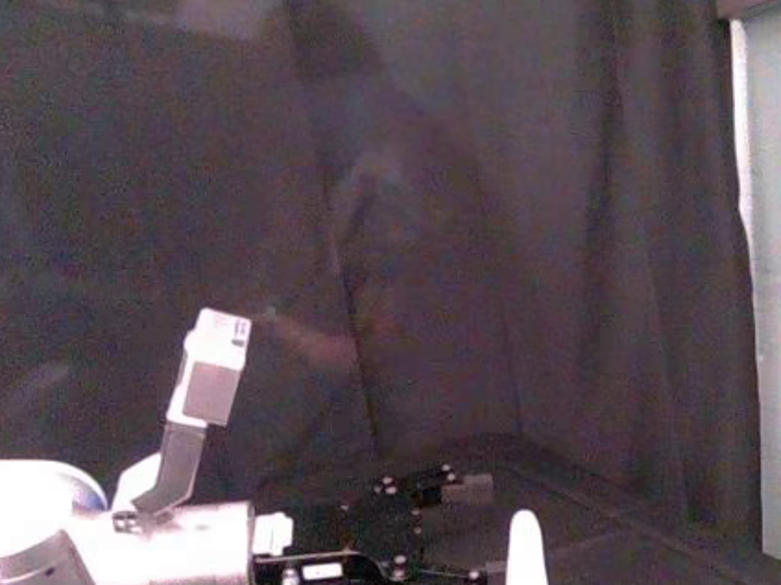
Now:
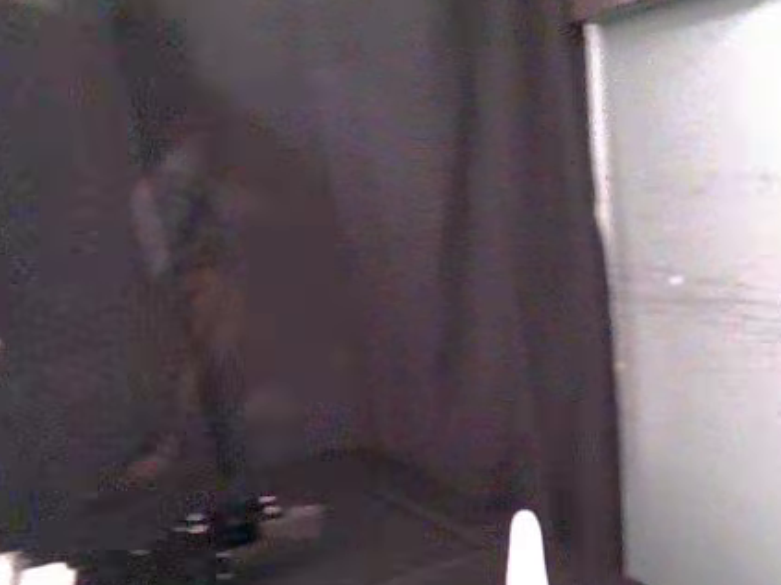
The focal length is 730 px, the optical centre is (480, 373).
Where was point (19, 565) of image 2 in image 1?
[253, 512]
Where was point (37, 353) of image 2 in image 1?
hidden
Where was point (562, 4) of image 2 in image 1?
[707, 2]
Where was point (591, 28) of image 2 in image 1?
[736, 24]
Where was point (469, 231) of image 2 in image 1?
[612, 225]
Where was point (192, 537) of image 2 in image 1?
[388, 497]
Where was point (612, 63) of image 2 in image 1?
[756, 58]
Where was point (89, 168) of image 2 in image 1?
[273, 175]
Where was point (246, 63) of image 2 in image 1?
[408, 74]
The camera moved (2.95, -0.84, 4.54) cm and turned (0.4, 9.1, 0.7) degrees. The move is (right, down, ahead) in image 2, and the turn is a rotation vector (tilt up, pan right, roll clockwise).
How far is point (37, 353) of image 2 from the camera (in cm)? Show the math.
Same point in image 1: hidden, so can't triangulate
Depth ~ 72.0 cm
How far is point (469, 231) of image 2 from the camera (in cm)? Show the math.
Same point in image 1: (612, 225)
Lens distortion: small
Corrected for the turn = (612, 225) rotated by (-0.4, -9.1, -0.7) degrees = (493, 232)
Parallax in x = 493 - 469 = 24 px
Pixels from centre = 493 - 480 = 13 px
Depth = (focal length * move right - pixels from centre * move ahead) / parallax = (730 * 2.95 - 13 * 4.54) / 24 = (2153.5 - 59.02) / 24 = 2094.48 / 24 = 87.3 cm
